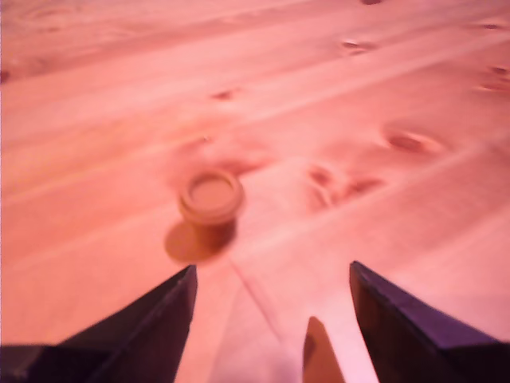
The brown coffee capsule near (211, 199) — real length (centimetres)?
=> 3.7 centimeters
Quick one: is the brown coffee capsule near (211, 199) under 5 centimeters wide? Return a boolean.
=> true
